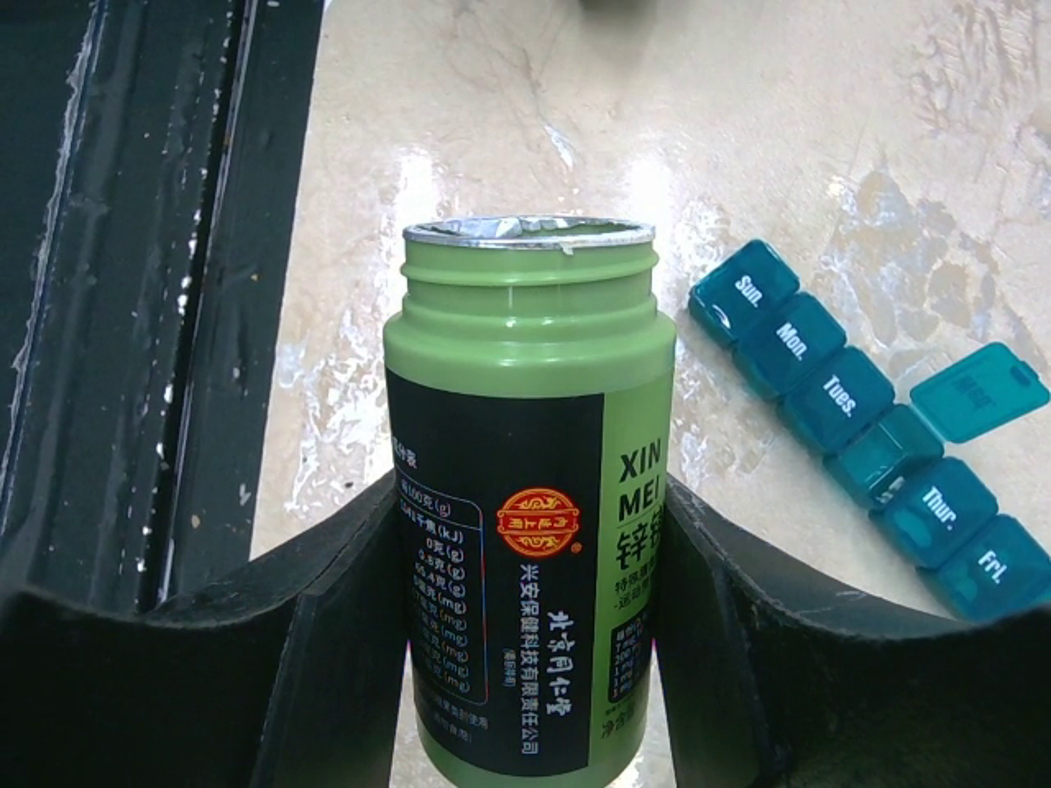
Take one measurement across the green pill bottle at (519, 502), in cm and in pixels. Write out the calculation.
Real size ~ 4.5 cm
Edge pixels: (398, 502), (662, 502)
Size in pixels = 662 - 398 = 264 px
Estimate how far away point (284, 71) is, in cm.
30.4
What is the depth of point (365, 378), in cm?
27.8
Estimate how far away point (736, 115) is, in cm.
30.0
